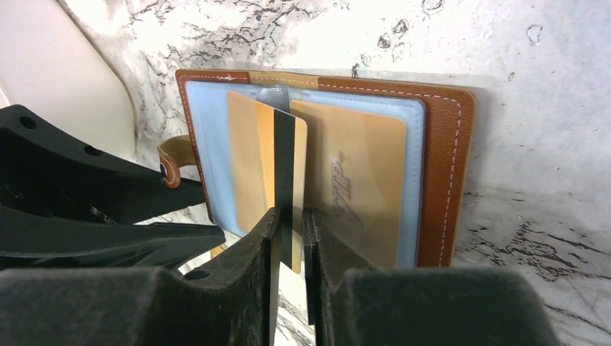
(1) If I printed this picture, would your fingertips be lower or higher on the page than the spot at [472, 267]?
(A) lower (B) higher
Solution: B
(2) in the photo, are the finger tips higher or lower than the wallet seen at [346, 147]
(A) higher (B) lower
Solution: B
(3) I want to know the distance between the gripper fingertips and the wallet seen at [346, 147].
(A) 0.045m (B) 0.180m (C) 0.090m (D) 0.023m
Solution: A
